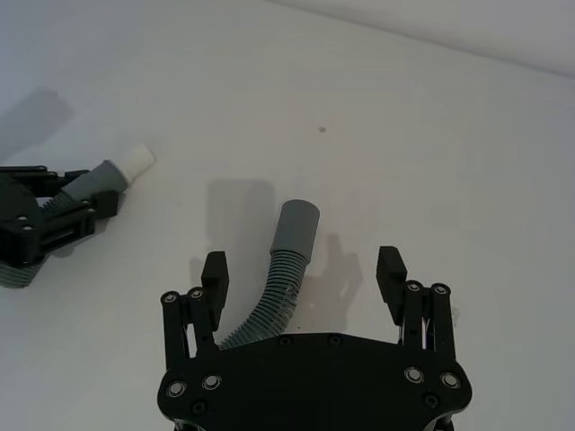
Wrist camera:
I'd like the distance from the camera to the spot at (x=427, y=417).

9.0 centimetres

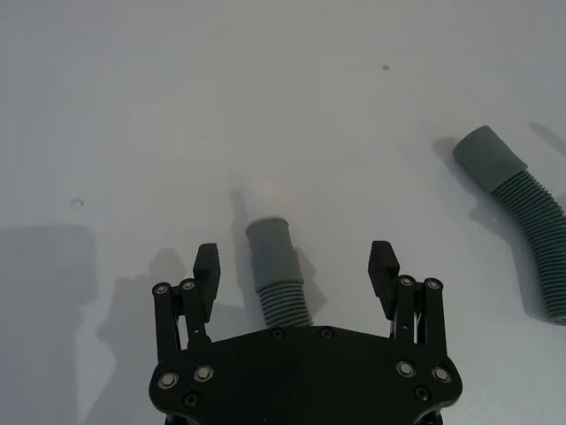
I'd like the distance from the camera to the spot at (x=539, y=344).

23.0 centimetres

